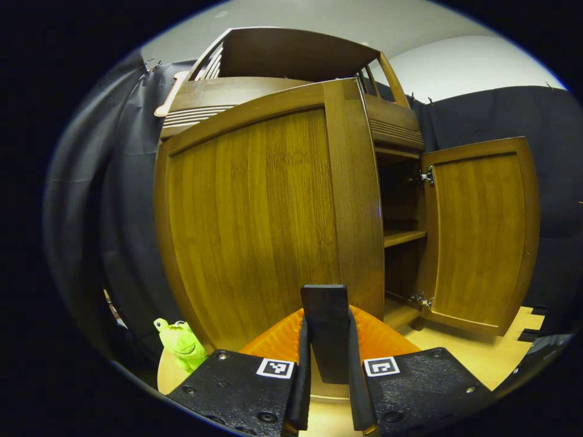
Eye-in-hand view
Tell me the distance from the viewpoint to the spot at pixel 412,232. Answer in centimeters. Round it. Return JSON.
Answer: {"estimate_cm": 42}
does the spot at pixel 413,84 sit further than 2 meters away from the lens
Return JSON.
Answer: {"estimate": false}
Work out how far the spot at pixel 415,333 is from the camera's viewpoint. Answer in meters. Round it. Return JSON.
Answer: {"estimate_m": 0.42}
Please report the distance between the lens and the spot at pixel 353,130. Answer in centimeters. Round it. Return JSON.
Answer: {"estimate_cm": 15}
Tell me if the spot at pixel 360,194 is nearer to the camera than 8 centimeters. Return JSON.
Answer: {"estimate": false}
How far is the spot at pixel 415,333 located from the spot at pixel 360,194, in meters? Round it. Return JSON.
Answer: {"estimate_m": 0.61}
